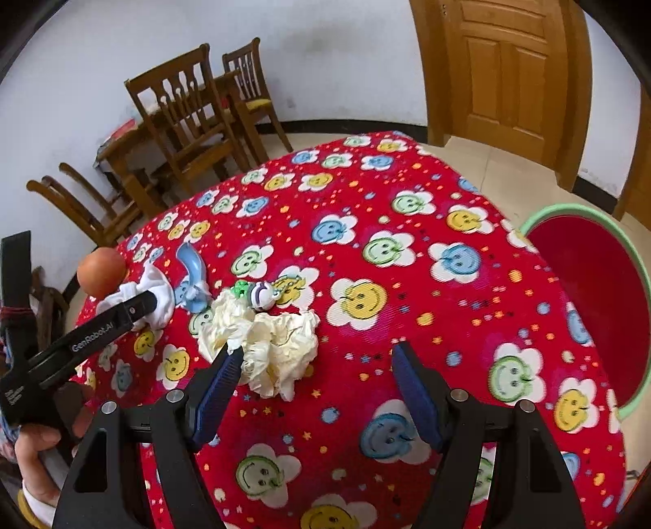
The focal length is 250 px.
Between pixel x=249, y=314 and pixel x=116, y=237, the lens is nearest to pixel x=249, y=314.
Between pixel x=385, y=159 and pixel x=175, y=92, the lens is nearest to pixel x=385, y=159.
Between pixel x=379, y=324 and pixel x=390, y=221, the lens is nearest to pixel x=379, y=324.
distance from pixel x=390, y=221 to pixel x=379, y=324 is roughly 9.0 cm
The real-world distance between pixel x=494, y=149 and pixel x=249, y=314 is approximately 176.3 cm.
